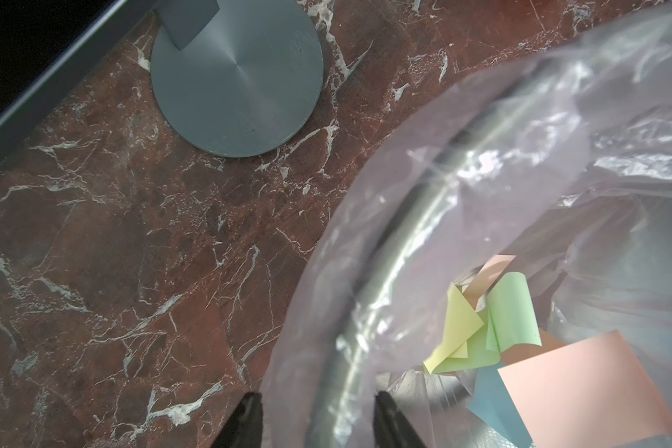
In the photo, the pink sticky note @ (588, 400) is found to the right of the gripper.
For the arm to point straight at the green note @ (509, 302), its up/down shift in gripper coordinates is 5 centimeters down.
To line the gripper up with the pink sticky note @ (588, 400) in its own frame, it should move 16 centimeters to the right and 7 centimeters down.
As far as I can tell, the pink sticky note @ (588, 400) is 17 centimeters from the camera.
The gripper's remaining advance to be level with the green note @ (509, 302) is 11 centimeters.
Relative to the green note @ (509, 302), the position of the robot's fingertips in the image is lower.
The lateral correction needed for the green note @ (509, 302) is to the right.
